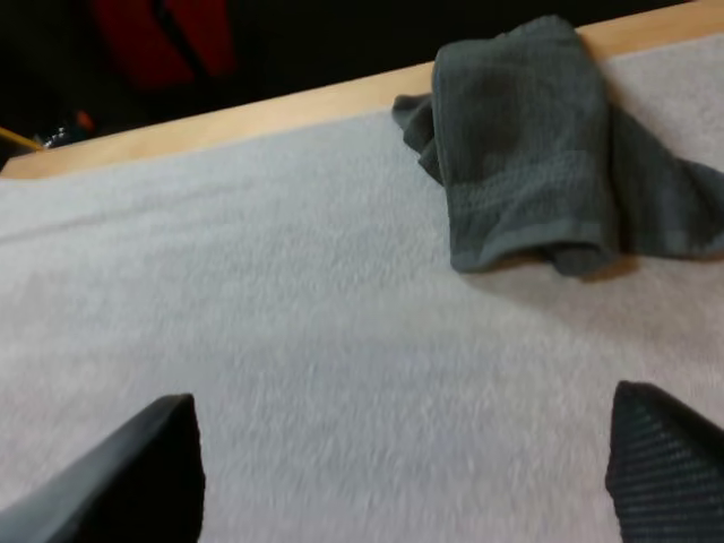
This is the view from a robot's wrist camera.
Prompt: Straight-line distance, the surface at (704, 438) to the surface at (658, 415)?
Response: approximately 0.9 cm

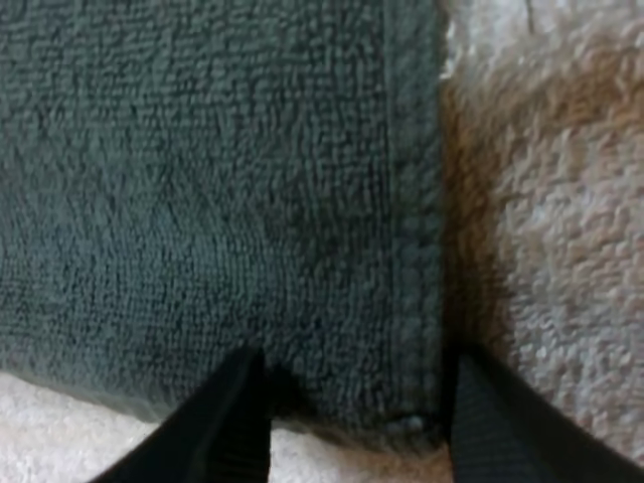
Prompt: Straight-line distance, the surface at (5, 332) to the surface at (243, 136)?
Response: approximately 8.6 cm

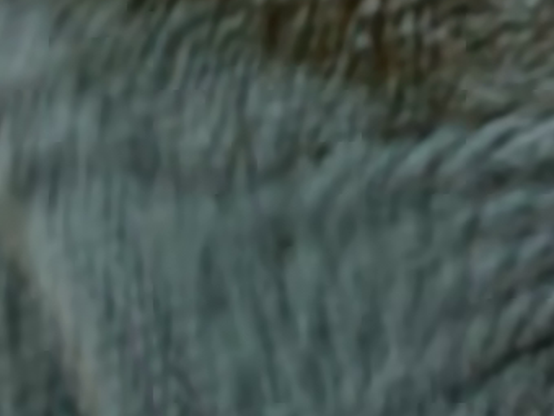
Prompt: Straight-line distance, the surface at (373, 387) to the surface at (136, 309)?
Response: approximately 2.5 cm

